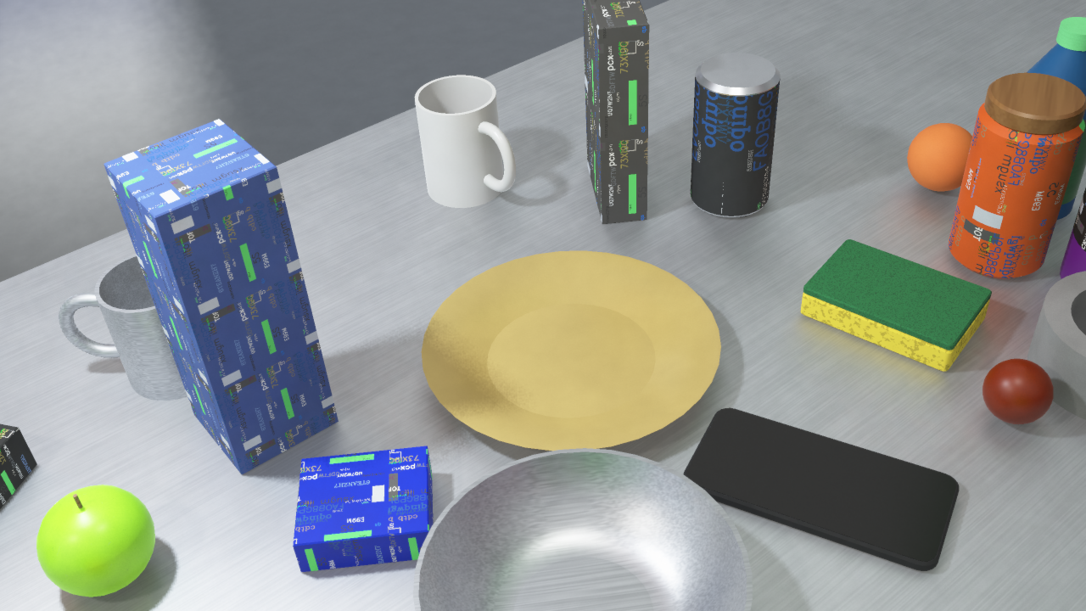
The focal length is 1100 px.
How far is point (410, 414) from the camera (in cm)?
76.0
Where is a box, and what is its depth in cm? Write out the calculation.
Pixel: (363, 508)
Opposite edges: (296, 516), (432, 501)
Size in pixels = √((432 - 296)² + (516 - 501)²) = 137 px
Real size ≈ 8.2 cm
Distance from the camera = focal length · real size / size in pixels = 1100 · 8.2 / 137 = 65.8 cm
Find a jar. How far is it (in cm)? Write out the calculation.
Pixel: (1016, 174)
Opposite edges: (984, 275), (1044, 75)
Size in pixels = √((1044 - 984)² + (275 - 75)²) = 209 px
Real size ≈ 15.1 cm
Distance from the camera = focal length · real size / size in pixels = 1100 · 15.1 / 209 = 79.5 cm
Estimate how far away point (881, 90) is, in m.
1.068
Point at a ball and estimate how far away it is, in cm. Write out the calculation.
Pixel: (939, 156)
Opposite edges: (930, 188), (945, 123)
Size in pixels = √((945 - 930)² + (188 - 123)²) = 67 px
Real size ≈ 5.4 cm
Distance from the camera = focal length · real size / size in pixels = 1100 · 5.4 / 67 = 88.7 cm
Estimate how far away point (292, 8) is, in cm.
321.2
